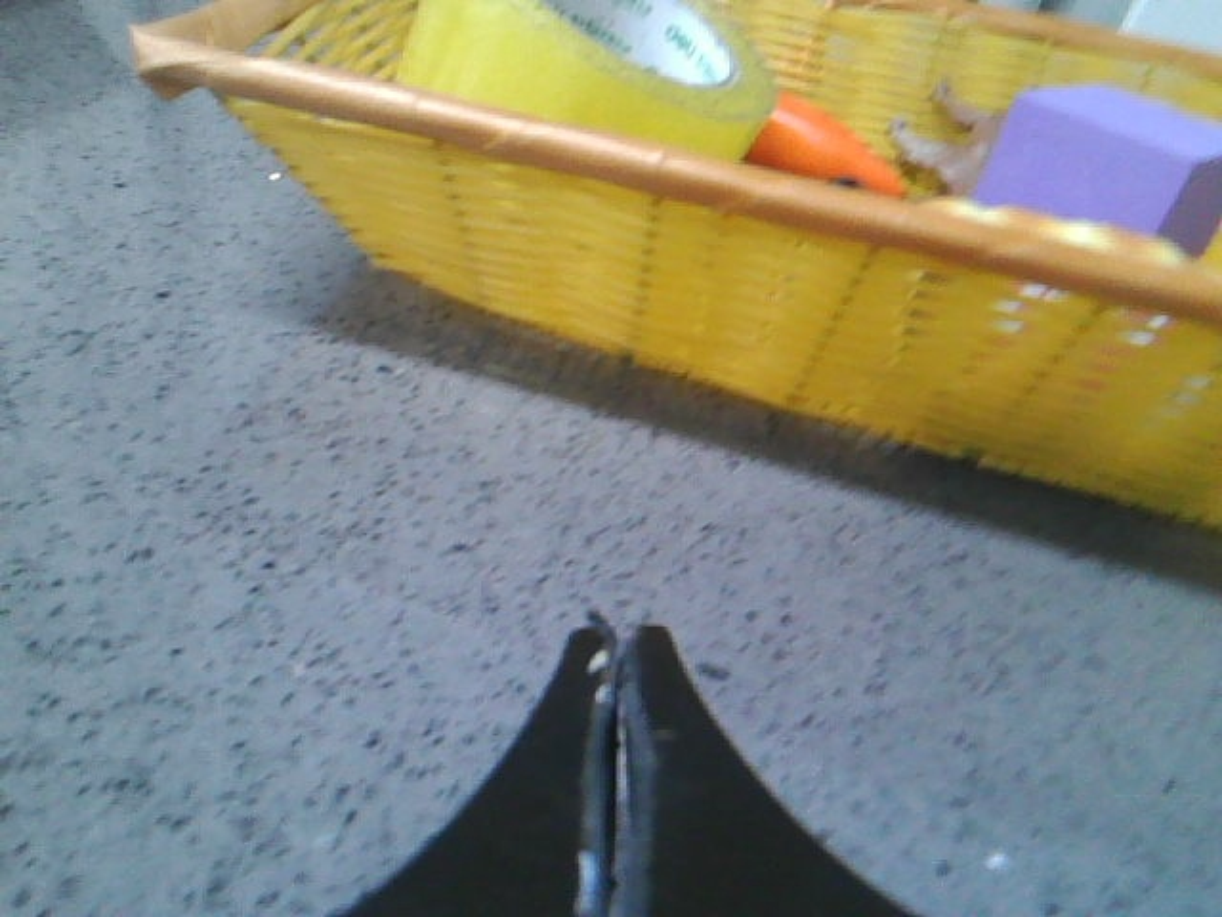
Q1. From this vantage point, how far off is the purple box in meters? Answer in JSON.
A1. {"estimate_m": 0.302}

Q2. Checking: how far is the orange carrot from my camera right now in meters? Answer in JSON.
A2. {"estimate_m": 0.355}

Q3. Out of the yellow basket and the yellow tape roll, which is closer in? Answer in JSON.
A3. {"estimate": "yellow basket"}

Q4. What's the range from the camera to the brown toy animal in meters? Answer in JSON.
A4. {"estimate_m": 0.365}

